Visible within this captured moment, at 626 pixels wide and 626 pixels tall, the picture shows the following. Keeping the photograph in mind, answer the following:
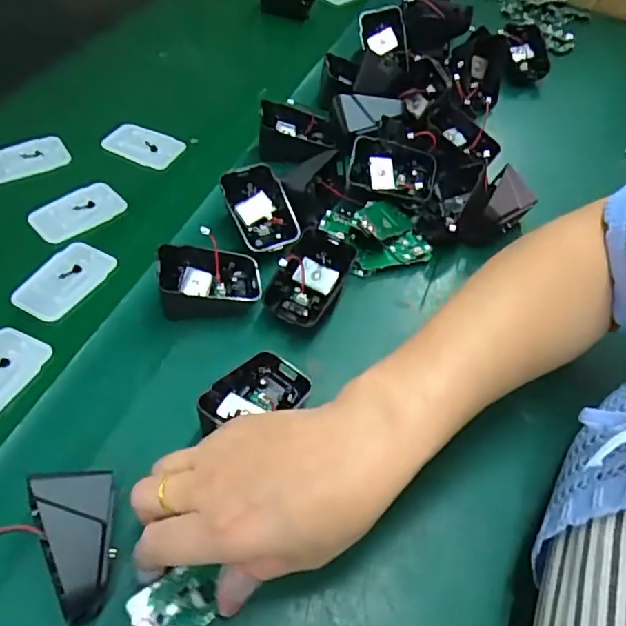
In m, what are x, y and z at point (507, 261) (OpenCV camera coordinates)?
(0.113, -0.030, 0.312)

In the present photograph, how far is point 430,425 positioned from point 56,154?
1.354 ft

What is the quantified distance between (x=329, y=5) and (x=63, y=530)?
679 mm

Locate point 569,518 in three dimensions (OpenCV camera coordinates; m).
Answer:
(0.113, 0.091, 0.237)

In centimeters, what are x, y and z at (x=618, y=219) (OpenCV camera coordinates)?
(16.3, -5.0, 28.7)

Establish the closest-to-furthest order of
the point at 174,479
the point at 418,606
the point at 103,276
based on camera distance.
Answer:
the point at 174,479
the point at 418,606
the point at 103,276

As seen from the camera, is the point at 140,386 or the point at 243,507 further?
the point at 140,386

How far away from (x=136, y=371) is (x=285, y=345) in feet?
0.33

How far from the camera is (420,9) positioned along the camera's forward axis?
0.55 meters

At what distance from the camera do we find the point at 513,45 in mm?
601

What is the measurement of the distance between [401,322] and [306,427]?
18.0cm

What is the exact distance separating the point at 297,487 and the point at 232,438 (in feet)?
0.14

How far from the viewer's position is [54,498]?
0.25m

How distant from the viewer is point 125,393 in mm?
346

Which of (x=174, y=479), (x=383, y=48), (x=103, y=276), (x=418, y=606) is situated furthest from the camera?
(x=383, y=48)

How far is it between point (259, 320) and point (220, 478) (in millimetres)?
154

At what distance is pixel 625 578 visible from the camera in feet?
0.66

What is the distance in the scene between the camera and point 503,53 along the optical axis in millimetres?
599

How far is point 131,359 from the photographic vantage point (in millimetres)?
356

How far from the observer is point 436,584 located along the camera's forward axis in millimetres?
285

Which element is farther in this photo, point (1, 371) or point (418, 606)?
point (1, 371)

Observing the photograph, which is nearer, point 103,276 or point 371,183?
point 103,276

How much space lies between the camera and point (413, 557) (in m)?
0.29
